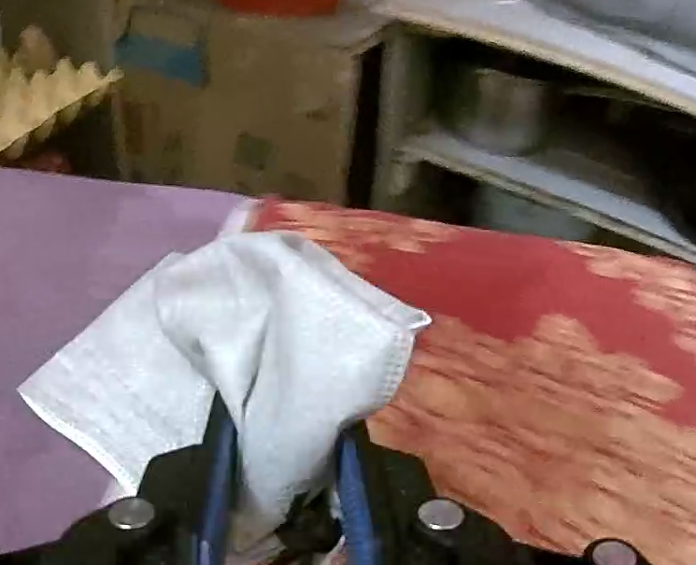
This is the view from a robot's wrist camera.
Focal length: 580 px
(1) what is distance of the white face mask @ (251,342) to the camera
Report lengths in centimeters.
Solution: 10.8 centimeters
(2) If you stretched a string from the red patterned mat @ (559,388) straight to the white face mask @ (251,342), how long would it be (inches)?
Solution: 9.0 inches
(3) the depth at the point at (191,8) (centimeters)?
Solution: 62.6 centimeters
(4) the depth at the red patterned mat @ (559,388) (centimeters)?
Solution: 29.0 centimeters
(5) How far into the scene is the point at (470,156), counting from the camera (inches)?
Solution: 29.9 inches
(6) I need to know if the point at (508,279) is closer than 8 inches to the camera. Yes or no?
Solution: No
